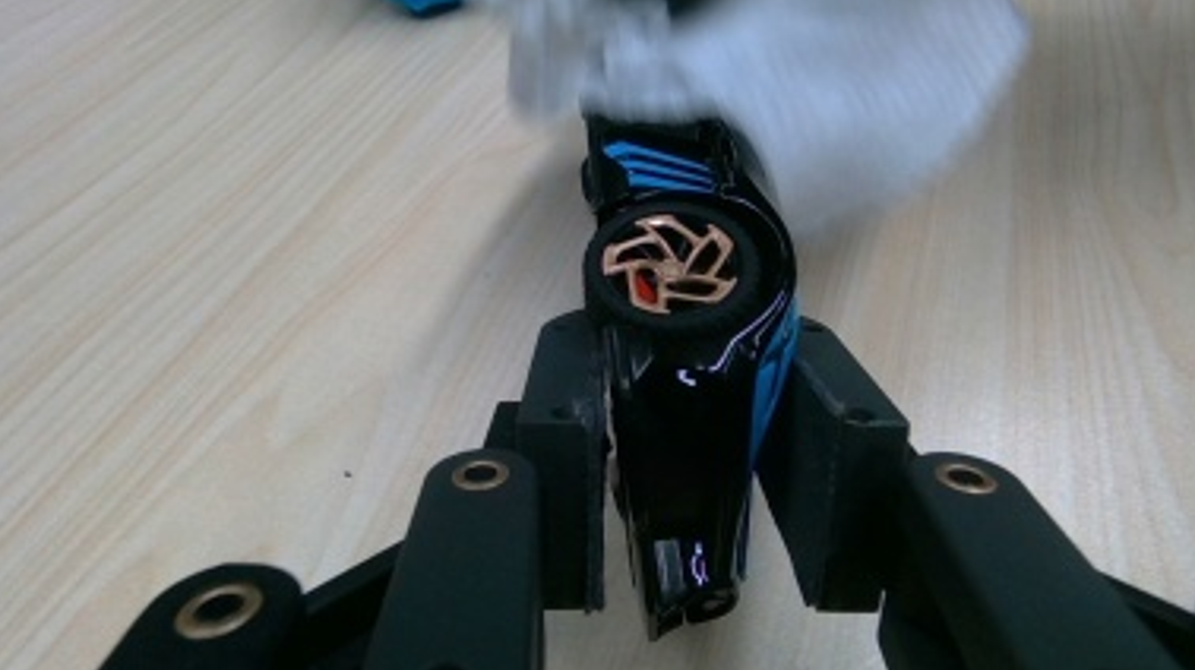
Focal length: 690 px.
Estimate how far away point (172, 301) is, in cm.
17.8
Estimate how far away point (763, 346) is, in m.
0.073
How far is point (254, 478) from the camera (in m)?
0.143
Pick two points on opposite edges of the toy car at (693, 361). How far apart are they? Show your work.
Physical size ≈ 6.4 cm
Endpoints: (687, 125), (700, 621)
Size in the image = √((700 − 687)² + (621 − 125)²) = 496 px
